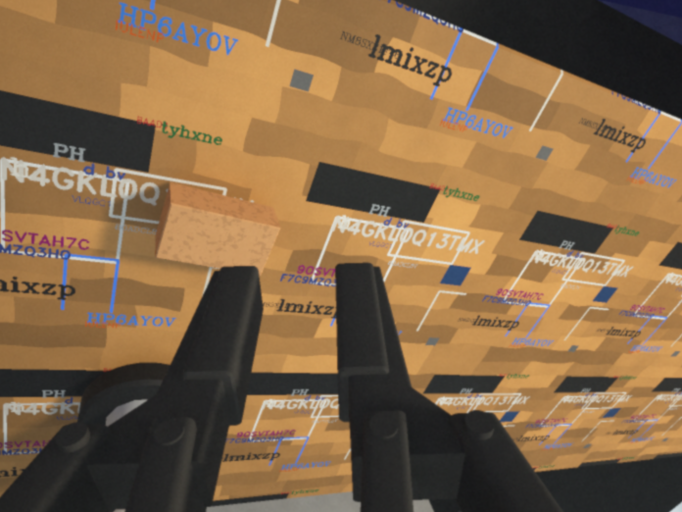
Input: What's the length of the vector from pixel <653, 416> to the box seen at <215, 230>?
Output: 0.758 meters
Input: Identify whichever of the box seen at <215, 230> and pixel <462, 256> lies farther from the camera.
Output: Pixel <462, 256>
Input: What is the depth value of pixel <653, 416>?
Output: 0.723 meters
